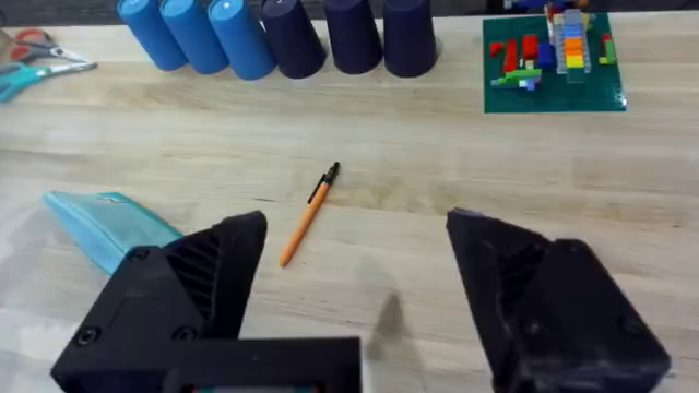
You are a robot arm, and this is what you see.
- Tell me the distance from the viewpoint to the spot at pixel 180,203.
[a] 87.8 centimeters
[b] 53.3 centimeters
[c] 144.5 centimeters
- b
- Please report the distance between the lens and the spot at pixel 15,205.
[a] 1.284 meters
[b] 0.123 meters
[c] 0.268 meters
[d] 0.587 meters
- d
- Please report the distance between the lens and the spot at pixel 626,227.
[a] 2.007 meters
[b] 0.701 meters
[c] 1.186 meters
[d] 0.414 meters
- d
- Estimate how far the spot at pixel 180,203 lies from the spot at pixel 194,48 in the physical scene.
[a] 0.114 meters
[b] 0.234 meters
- b
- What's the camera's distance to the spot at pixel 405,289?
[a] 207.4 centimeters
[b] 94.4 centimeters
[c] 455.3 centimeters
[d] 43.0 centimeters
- d
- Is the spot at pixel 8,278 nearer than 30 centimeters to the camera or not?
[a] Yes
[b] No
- b
